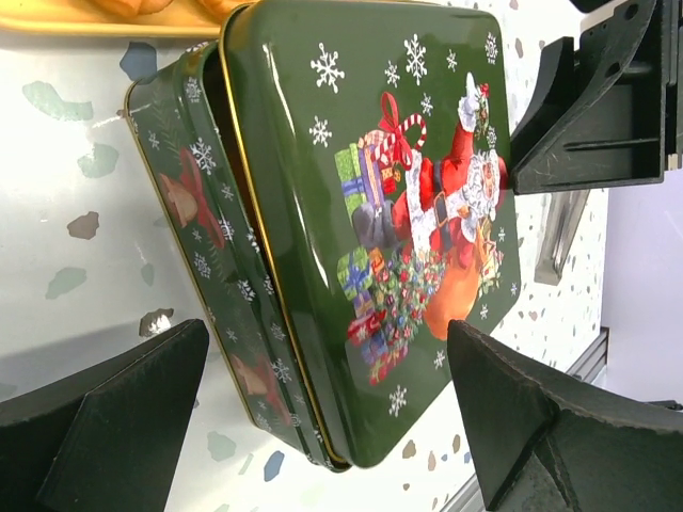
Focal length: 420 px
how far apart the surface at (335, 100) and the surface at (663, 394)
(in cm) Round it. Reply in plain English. distance from the surface at (335, 100) to the surface at (663, 394) is roughly 87 cm
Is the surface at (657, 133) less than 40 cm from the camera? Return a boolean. True
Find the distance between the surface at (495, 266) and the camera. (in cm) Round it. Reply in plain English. In this image, the depth of the surface at (495, 266) is roughly 23 cm.
